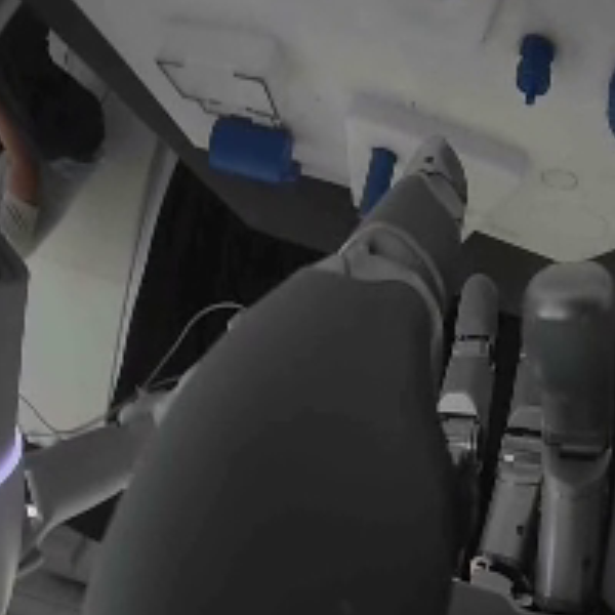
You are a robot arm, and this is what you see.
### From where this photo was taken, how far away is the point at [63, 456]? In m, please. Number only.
0.542

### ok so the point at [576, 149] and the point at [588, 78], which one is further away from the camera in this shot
point at [576, 149]

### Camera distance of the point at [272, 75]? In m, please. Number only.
0.215

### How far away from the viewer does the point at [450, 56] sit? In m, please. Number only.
0.170

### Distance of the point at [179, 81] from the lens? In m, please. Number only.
0.240

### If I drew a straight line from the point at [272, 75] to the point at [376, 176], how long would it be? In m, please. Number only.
0.077

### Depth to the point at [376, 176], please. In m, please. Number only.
0.246

